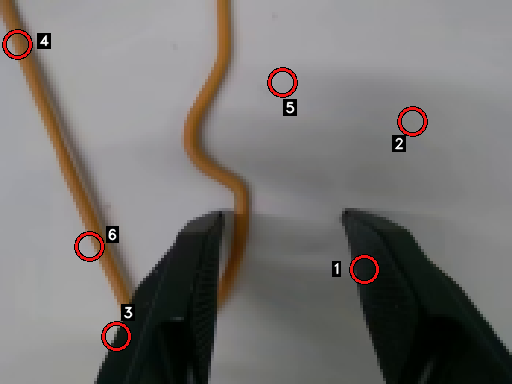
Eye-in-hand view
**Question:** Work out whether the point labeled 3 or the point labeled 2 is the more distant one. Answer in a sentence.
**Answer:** My answer is the point labeled 2.

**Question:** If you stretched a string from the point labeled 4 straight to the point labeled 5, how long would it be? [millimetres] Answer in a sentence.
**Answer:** The distance is about 94 mm.

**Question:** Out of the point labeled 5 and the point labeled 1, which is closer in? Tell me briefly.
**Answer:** The point labeled 1, by the look of it.

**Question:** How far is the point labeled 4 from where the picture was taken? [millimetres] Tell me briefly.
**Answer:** Close to 109 mm.

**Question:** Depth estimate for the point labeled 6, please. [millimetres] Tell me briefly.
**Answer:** Depth: 116 mm.

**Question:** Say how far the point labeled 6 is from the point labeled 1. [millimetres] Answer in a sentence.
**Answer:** That's roughly 96 mm.

